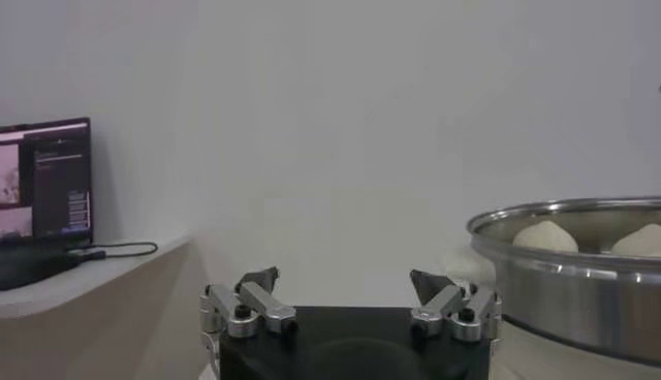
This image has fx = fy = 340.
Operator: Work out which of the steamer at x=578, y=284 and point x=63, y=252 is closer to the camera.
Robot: That's the steamer at x=578, y=284.
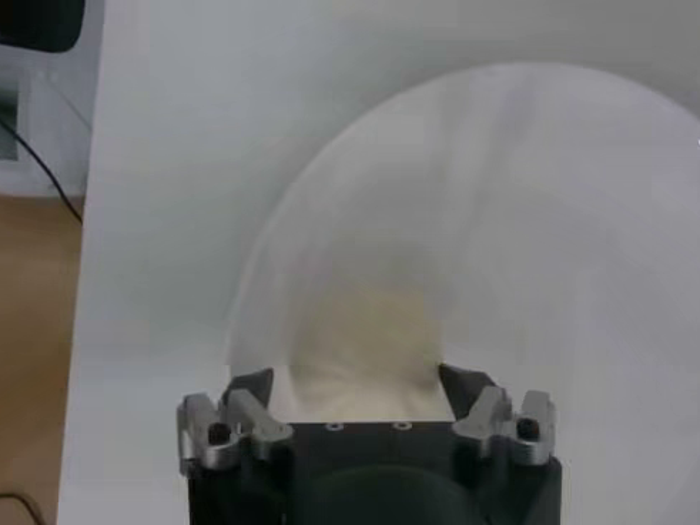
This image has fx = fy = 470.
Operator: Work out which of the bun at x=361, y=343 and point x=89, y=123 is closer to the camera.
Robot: That's the bun at x=361, y=343.
